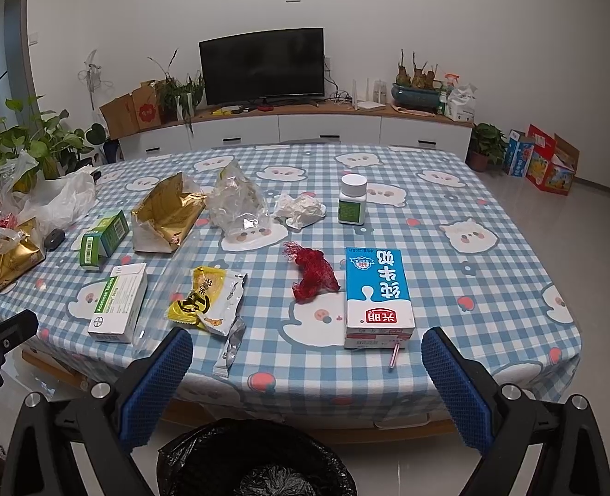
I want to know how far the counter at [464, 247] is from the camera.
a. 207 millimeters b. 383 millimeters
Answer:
b
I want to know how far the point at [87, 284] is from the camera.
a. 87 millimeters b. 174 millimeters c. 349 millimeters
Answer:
c
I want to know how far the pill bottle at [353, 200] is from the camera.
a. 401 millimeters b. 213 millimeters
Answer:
a
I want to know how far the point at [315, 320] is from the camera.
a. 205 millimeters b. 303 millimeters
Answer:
b
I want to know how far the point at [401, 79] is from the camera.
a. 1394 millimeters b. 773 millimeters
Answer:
a
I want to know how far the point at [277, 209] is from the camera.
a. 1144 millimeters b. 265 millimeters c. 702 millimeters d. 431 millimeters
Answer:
d
